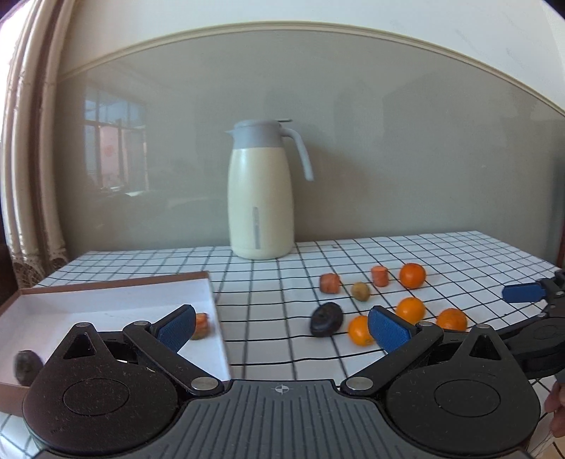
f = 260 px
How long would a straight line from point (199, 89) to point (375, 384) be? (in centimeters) 67.1 cm
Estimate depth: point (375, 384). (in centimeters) 6.0 cm
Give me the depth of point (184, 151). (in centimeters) 57.7 cm
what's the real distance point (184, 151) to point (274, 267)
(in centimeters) 35.7 cm
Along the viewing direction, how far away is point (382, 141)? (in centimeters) 59.8 cm
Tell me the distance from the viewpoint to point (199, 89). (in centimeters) 53.9 cm
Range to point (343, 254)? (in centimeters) 53.2 cm
